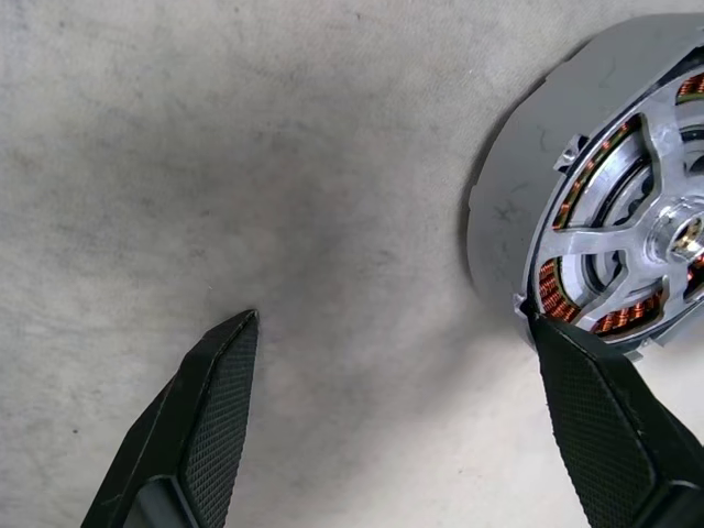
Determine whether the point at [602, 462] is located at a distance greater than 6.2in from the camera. No
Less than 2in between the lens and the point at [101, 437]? No
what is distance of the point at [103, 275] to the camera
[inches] 3.4in.
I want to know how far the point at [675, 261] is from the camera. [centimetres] About 11.1cm from the camera.
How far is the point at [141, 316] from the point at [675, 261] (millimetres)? Close to 131mm.
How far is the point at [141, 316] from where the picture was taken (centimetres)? 9.3cm, roughly.
